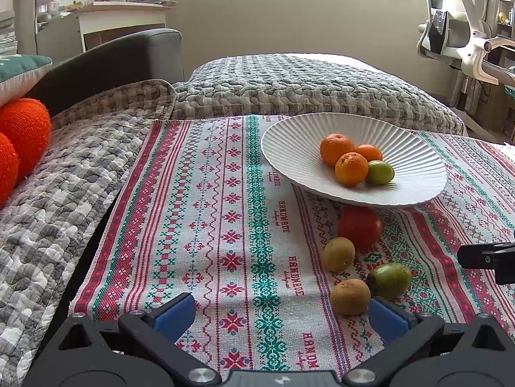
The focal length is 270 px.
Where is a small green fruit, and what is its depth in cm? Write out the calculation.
Position in the image: (380, 172)
Edge pixels: (380, 160), (380, 185)
Apparent size = 185 − 160 = 25 px
Actual size ≈ 2.7 cm
Depth = focal length × actual size ÷ apparent size = 270 × 2.7 ÷ 25 = 29.2 cm
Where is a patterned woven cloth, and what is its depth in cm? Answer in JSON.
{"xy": [225, 240], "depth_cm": 23.0}
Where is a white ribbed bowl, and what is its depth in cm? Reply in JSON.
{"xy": [290, 146], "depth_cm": 30.8}
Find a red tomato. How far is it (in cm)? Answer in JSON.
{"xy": [359, 226], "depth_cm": 21.7}
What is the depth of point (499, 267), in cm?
12.0
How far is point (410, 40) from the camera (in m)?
1.497
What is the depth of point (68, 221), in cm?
20.8
